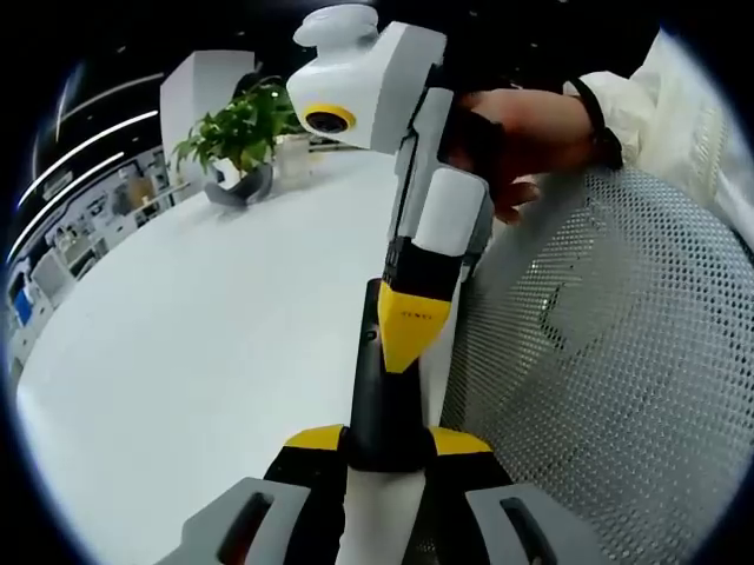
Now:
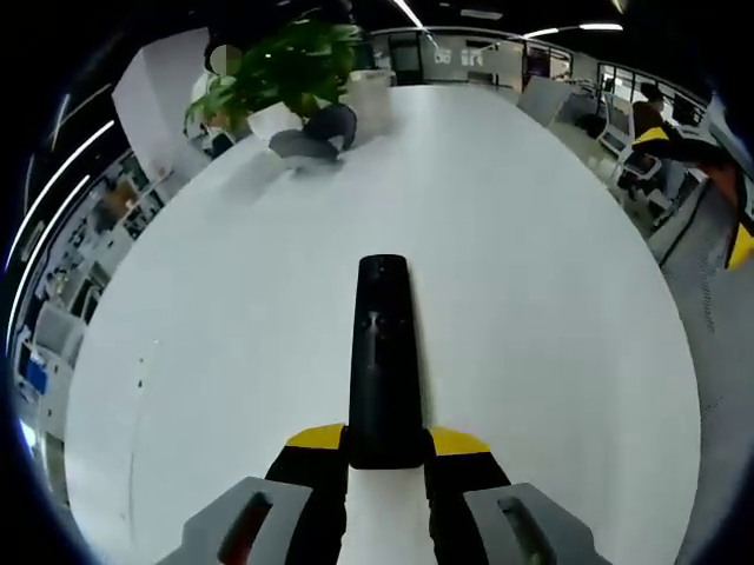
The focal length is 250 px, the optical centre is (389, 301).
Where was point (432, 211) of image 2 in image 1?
[244, 246]
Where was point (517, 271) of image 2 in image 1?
[243, 284]
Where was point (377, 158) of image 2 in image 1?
[265, 209]
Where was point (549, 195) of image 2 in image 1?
[352, 233]
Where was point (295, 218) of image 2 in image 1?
[191, 243]
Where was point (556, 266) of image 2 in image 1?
[275, 283]
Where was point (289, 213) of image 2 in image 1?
[192, 240]
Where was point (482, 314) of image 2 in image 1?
[200, 304]
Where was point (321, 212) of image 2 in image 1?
[202, 242]
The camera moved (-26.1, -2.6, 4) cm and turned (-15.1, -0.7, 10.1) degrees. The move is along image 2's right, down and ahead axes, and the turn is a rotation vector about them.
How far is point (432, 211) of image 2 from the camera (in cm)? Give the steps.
In image 1: (244, 246)
Lens distortion: too large to triangulate
Depth ≈ 23.7 cm
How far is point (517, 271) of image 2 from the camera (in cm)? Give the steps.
In image 1: (243, 284)
Lens distortion: too large to triangulate
Depth ≈ 18.2 cm
